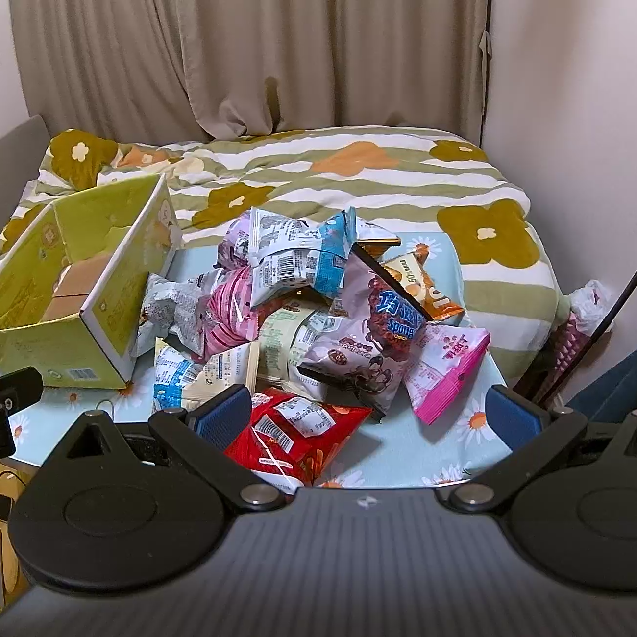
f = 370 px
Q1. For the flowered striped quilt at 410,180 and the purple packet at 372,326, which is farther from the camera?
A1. flowered striped quilt

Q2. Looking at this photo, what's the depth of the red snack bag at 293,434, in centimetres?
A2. 26

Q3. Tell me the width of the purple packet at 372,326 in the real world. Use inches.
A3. 3

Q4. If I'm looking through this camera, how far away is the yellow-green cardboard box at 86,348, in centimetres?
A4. 29

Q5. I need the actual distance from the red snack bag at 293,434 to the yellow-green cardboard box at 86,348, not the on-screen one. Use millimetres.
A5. 237

